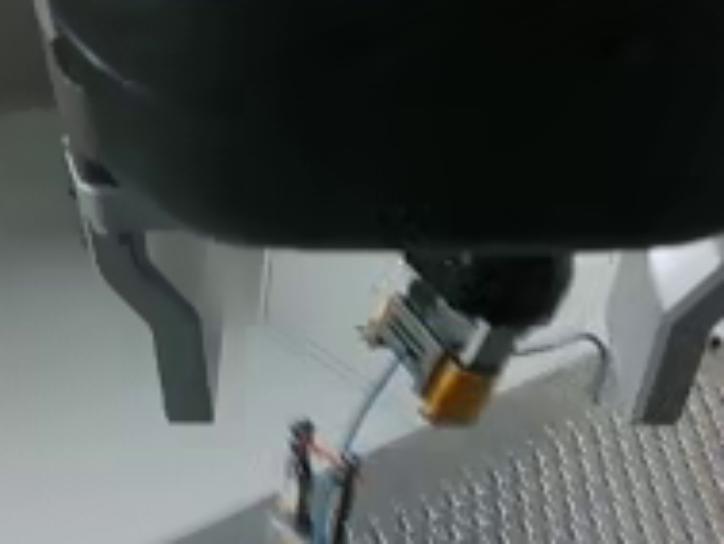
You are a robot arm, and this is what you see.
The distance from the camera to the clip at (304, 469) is 0.44m.
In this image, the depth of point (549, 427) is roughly 0.76m.
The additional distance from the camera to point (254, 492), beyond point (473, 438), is 0.96m.
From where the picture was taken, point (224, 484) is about 1.70m away.
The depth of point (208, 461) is 1.74m.
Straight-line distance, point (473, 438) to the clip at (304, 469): 0.31m.
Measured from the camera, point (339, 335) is 1.97m away.
